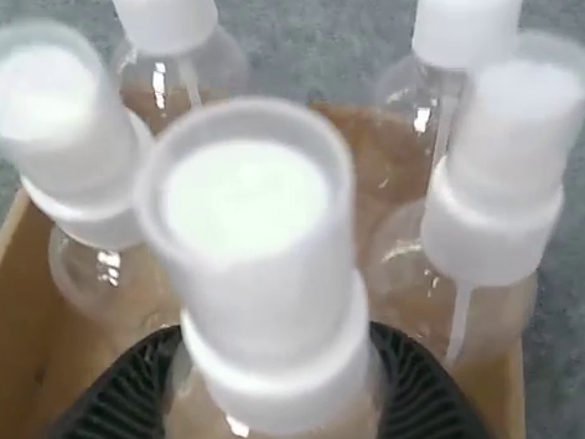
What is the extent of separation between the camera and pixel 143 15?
13.3 cm

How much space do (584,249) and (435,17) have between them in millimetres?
155

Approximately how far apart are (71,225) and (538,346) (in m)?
0.184

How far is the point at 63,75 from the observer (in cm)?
7.6

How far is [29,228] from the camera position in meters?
0.180

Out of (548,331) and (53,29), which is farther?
(53,29)

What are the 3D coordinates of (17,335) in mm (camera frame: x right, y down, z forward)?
(-88, 37, 180)

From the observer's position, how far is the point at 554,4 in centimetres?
33.3

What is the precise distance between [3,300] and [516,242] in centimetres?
14.6

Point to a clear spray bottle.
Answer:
(265, 341)

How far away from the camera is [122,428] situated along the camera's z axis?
91 millimetres

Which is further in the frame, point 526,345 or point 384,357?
point 526,345

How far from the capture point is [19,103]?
0.075 meters

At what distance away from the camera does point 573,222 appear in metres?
0.247

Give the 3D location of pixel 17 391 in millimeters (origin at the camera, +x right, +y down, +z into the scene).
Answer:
(-89, 56, 183)

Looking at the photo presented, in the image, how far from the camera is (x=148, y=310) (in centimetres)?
12.9

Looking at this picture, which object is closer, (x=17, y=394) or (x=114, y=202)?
(x=114, y=202)
